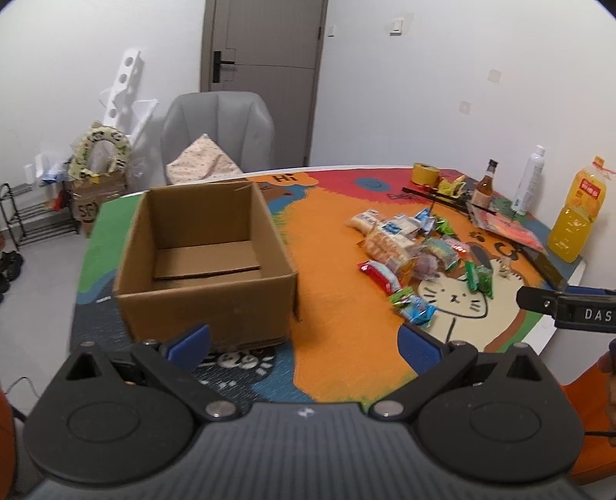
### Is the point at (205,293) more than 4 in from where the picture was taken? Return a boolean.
True

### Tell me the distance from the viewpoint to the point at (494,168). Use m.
Around 0.610 m.

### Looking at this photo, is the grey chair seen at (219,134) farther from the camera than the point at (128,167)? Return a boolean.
False

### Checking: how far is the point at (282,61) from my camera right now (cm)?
Around 172.5 cm.

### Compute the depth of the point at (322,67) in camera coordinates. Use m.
Around 1.813 m.

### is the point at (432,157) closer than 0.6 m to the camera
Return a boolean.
False

